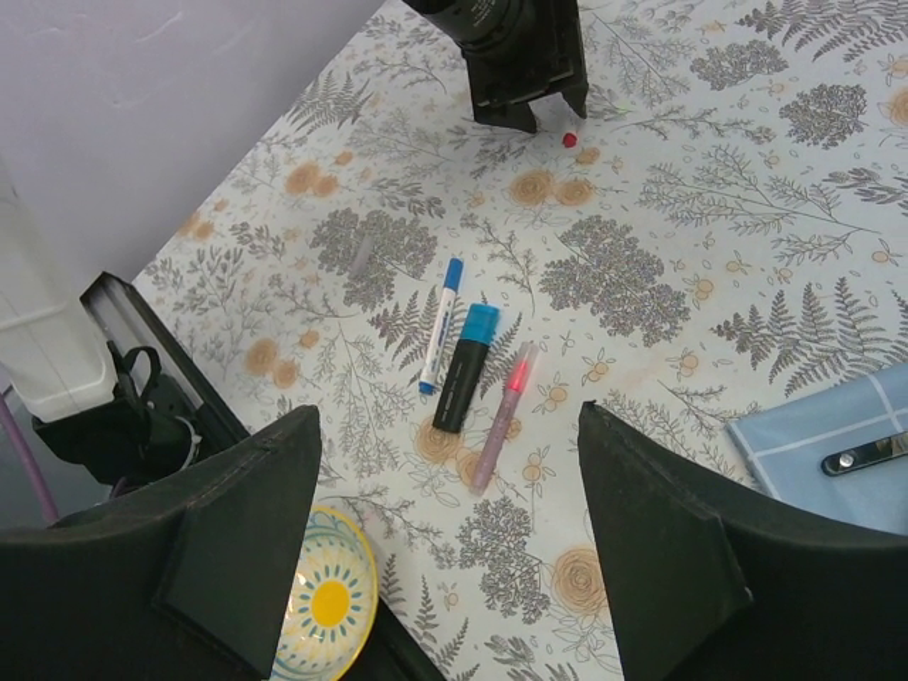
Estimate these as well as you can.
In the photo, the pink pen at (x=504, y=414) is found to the right of the gripper.
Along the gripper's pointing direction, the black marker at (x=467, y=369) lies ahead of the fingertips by 184 mm.
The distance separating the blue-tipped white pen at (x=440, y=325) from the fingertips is 320 mm.
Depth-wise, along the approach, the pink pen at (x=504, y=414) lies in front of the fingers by 146 mm.
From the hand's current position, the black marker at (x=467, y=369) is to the right.
